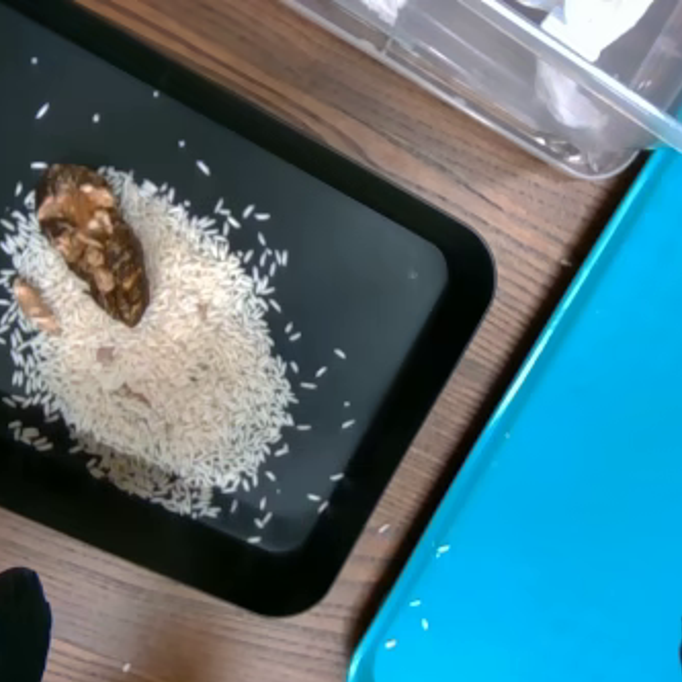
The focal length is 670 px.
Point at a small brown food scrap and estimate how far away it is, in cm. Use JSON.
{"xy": [87, 228], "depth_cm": 25.9}
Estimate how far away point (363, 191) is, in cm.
28.8
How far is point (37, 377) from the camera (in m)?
0.29
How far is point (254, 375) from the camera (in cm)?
29.8
